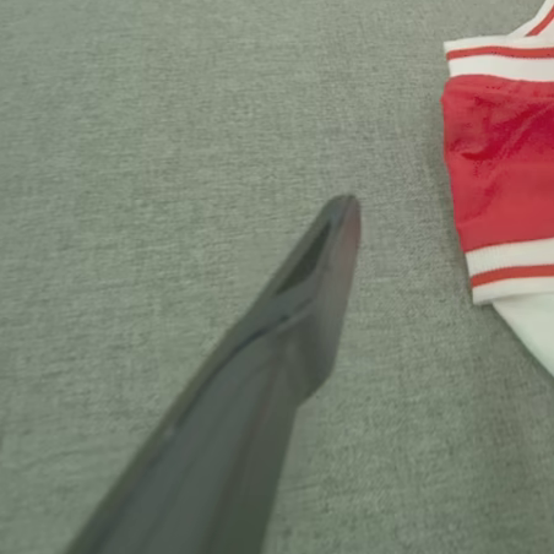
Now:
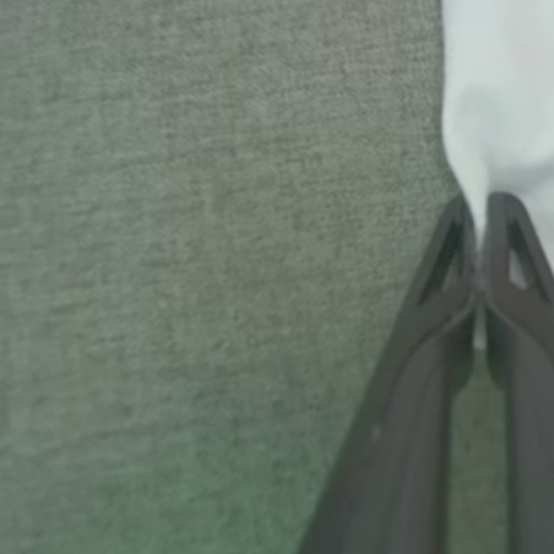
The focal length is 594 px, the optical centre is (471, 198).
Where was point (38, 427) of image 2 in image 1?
[23, 450]
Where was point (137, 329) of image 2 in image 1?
[102, 386]
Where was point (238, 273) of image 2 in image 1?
[175, 351]
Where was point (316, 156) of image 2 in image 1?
[235, 281]
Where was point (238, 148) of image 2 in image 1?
[184, 277]
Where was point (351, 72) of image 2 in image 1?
[262, 233]
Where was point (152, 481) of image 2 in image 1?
[98, 485]
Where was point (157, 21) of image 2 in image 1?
[141, 203]
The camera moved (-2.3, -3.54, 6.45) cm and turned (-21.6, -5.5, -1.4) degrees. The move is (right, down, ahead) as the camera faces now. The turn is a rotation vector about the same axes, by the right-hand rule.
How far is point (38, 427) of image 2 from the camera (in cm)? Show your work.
Match in image 1: (23, 450)
Lens distortion: too large to triangulate
Depth by eye: about 9.2 cm
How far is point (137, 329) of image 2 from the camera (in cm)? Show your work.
Match in image 1: (102, 386)
Lens distortion: too large to triangulate
Depth by eye: about 9.8 cm
